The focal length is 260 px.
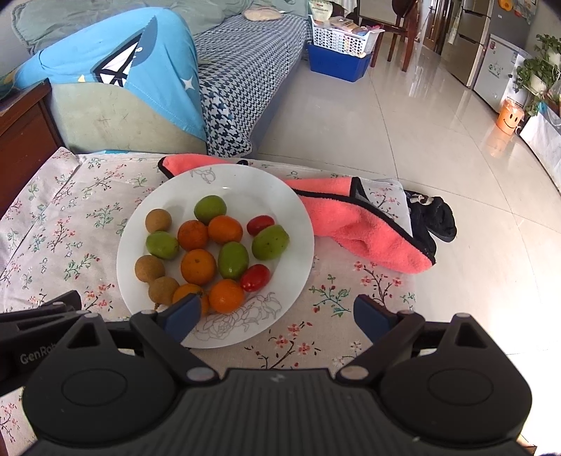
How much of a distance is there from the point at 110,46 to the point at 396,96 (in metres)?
1.576

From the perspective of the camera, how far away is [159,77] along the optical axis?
0.278 meters

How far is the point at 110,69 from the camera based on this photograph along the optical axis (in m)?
0.261

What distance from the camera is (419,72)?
5.979 ft

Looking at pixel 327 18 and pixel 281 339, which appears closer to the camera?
pixel 281 339

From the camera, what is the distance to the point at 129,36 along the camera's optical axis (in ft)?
0.743

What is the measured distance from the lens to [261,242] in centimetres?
23.0

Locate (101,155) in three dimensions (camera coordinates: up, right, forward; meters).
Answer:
(0.142, -0.310, 0.370)

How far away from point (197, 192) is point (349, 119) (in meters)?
1.021

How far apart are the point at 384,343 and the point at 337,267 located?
0.194 m

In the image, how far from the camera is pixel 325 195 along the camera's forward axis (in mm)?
253

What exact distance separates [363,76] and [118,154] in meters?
1.724

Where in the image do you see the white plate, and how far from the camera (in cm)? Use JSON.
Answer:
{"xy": [274, 186], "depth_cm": 28.0}

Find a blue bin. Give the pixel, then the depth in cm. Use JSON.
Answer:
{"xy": [337, 63], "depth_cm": 133.5}

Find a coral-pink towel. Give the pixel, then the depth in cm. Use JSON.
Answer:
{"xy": [358, 228], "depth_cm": 25.1}

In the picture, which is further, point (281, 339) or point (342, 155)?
point (342, 155)

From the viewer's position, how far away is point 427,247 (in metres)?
0.628

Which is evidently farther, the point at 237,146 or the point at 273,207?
the point at 237,146

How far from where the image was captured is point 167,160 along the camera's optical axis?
0.311 meters

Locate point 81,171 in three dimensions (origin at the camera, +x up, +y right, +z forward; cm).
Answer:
(11.3, -34.3, 35.4)
